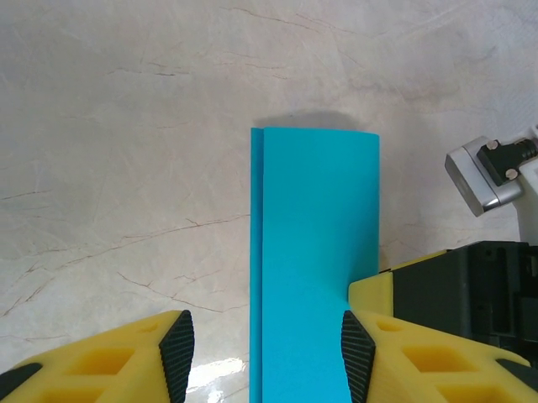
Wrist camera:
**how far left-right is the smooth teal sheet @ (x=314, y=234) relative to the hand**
The left/right gap between the gripper fingers and the smooth teal sheet @ (x=314, y=234) measures 0.032 m right.

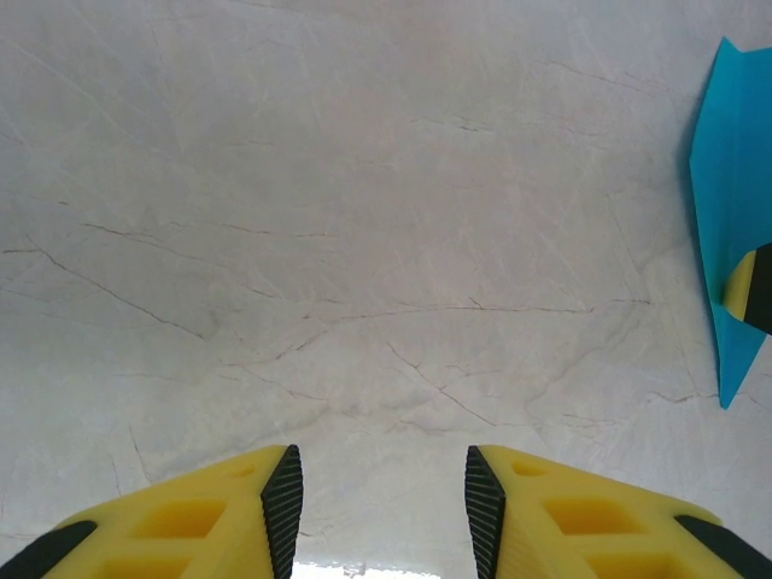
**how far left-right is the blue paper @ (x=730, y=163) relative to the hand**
The left/right gap between the gripper fingers and the blue paper @ (x=730, y=163) measures 0.196 m right.

